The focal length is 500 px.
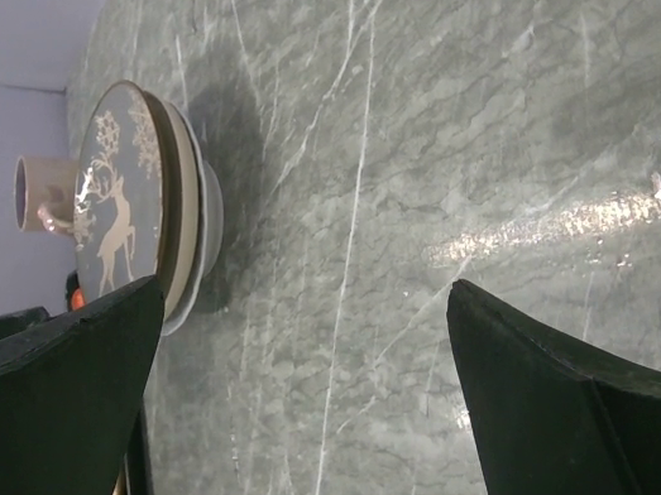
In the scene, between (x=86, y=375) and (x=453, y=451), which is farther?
(x=453, y=451)

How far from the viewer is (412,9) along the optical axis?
0.26m

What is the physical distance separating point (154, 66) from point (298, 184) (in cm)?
30.5

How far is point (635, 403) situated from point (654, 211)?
14.6 cm

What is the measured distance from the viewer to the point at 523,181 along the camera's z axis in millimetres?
217

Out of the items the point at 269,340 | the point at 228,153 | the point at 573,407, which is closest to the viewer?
the point at 573,407

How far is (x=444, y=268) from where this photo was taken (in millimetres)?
251

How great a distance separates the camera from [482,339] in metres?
0.12

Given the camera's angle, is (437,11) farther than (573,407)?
Yes

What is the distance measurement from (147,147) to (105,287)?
0.468 ft

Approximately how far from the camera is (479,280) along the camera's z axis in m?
0.24

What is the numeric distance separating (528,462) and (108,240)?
1.436ft

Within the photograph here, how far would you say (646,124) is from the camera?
18.0cm

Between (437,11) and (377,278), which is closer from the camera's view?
(437,11)

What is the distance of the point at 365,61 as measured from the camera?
28.8cm

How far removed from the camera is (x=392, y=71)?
27.4cm

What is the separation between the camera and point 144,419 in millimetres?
580

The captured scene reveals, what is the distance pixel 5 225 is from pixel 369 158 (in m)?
0.75

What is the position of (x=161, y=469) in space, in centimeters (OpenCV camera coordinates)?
(-18.6, 24.3, 54.6)

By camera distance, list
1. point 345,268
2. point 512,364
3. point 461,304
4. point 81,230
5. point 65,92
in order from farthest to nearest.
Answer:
point 65,92 → point 81,230 → point 345,268 → point 461,304 → point 512,364

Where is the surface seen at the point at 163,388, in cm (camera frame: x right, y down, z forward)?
(-18.0, 15.2, 53.5)

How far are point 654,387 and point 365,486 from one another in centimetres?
25.9

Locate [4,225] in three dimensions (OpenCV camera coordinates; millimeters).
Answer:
(-534, -36, 793)
